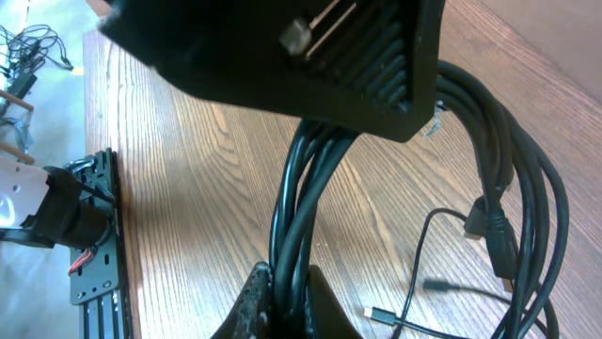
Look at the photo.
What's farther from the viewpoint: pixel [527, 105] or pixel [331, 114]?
Pixel [527, 105].
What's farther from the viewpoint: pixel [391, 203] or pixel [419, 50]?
Pixel [391, 203].
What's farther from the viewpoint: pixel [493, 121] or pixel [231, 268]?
Pixel [231, 268].
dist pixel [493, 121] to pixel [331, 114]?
8.2 centimeters.
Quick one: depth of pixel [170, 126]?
56.1 centimeters.
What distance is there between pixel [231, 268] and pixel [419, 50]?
40.9 centimeters.
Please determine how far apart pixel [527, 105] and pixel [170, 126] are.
59.9 centimeters.
